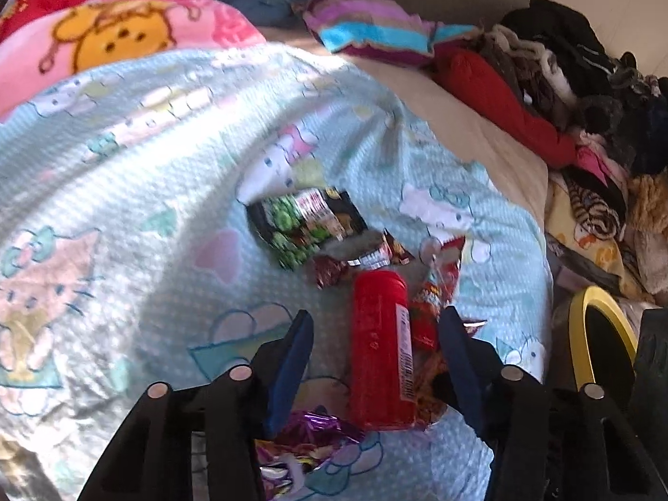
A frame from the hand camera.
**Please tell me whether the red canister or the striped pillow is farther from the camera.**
striped pillow

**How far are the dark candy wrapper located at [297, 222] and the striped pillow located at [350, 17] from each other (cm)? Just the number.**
54.7

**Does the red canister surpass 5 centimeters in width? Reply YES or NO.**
NO

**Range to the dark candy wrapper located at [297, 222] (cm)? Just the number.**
19.6

